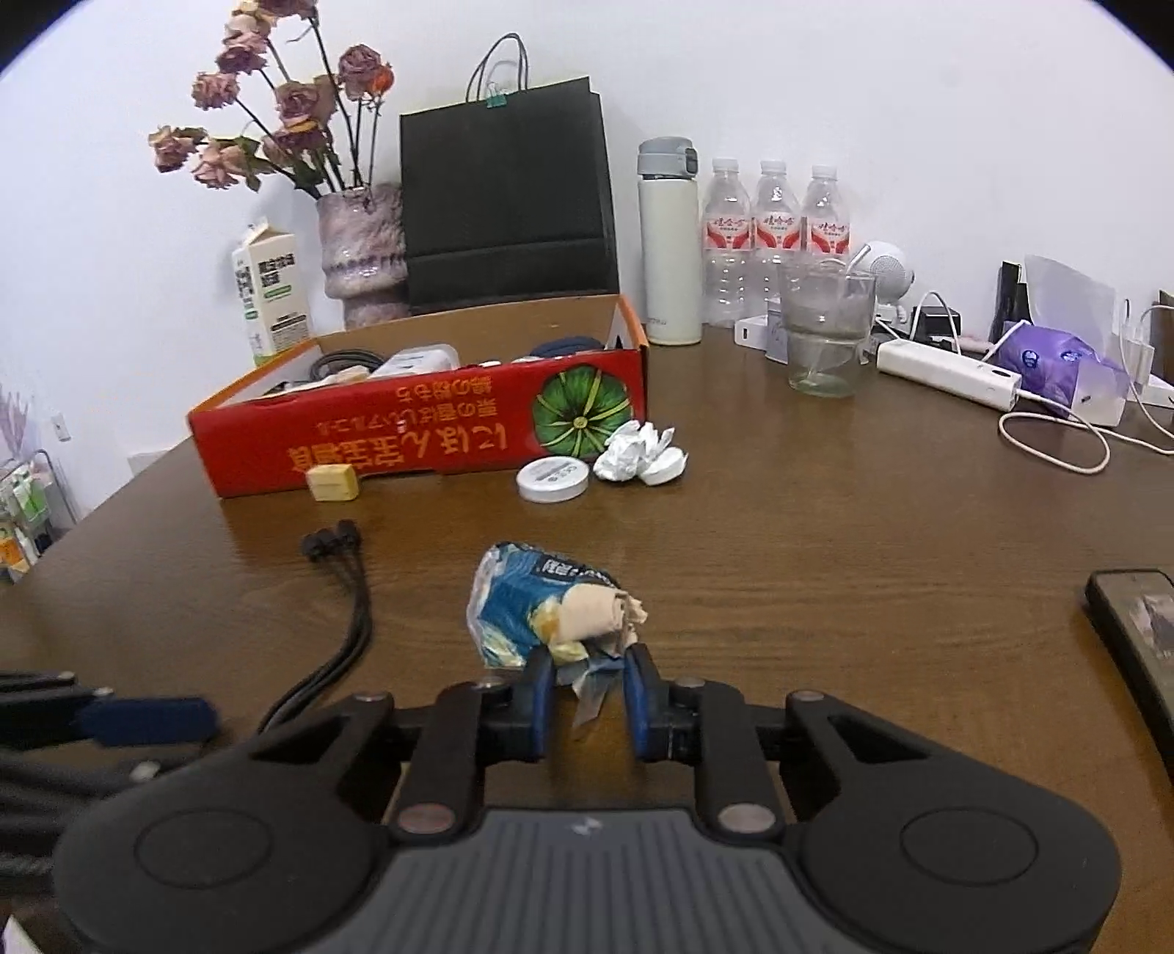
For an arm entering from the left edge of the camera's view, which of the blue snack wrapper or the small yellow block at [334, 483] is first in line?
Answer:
the small yellow block
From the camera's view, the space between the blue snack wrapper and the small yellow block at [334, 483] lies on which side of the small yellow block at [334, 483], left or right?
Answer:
right
